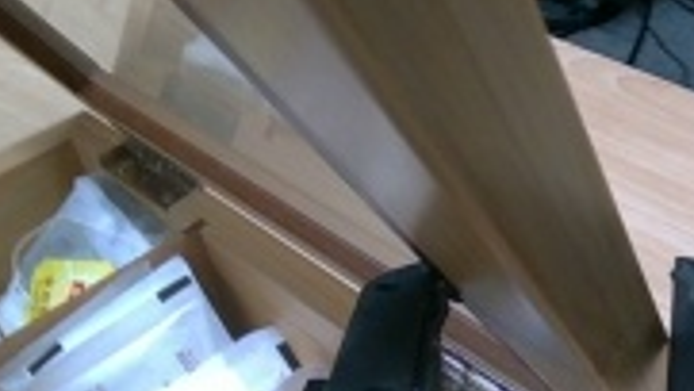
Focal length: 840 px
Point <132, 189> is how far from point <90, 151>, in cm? Around 2.4 centimeters
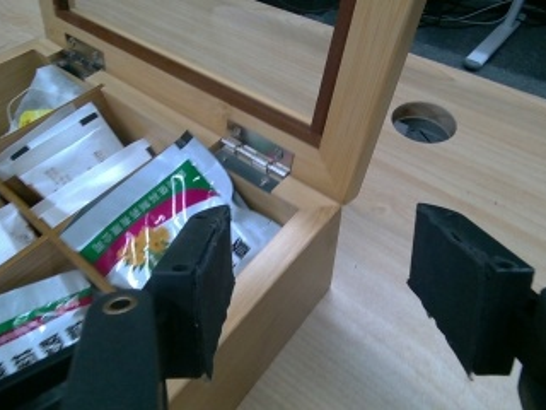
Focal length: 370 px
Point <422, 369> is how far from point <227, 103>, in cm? Around 15.6 centimeters
